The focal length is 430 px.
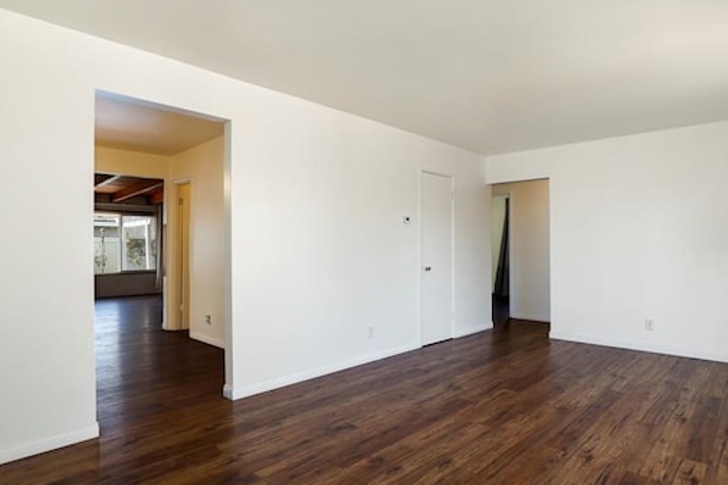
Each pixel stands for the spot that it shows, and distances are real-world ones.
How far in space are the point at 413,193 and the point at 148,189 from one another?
6.71 m

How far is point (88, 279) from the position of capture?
2.85 metres

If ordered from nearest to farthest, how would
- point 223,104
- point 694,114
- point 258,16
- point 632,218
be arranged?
point 258,16 → point 223,104 → point 694,114 → point 632,218

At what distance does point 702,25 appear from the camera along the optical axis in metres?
2.39

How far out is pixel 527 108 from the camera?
4.00 meters

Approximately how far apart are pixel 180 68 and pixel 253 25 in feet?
2.97

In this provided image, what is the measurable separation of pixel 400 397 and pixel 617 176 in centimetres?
382

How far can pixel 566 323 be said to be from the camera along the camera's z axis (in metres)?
5.45

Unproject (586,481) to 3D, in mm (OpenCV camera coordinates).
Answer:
(1183, 1267, 2164)

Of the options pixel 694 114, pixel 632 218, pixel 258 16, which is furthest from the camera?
pixel 632 218

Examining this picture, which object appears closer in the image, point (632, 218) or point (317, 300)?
point (317, 300)

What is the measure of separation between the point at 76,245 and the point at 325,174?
6.78 feet

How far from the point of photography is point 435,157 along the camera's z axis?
213 inches

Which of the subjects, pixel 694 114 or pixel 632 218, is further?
pixel 632 218

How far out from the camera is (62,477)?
2407 mm

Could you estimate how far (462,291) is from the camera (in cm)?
582

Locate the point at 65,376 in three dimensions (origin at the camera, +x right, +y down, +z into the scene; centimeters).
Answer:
(-181, 82, 276)

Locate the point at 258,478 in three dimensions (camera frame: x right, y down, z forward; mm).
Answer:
(-556, 1262, 2323)

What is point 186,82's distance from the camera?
325 cm

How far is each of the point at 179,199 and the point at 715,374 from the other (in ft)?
22.9

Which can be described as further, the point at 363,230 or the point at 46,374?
the point at 363,230

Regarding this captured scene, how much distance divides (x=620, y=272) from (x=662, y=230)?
0.67 m

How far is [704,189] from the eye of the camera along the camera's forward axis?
4385 mm
